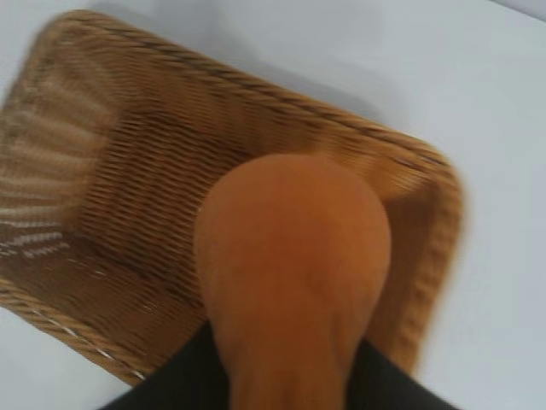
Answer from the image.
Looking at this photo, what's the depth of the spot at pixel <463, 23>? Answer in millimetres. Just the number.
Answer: 324
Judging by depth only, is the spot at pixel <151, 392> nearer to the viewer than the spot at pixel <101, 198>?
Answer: Yep
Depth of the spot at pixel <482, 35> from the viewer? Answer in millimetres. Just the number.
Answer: 322
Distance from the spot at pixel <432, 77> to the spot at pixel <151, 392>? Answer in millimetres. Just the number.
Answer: 312
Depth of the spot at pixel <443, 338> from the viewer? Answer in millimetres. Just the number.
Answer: 308
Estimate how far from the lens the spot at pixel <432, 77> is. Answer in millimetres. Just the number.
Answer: 324
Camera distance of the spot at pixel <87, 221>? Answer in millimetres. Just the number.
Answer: 337
